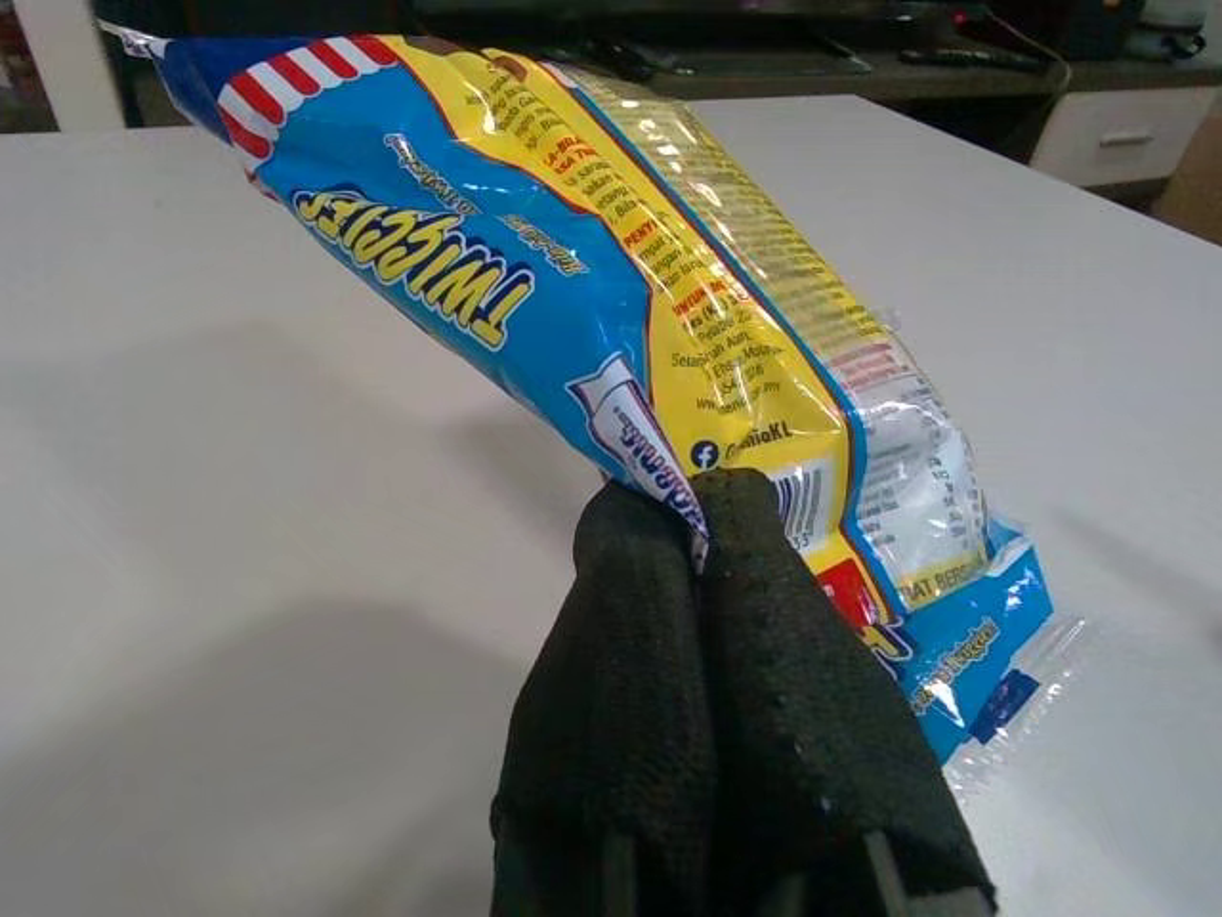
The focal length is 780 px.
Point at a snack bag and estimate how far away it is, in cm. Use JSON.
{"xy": [548, 214], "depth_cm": 10.3}
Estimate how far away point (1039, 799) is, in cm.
17.0
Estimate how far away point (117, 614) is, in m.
0.182
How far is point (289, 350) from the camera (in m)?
0.279
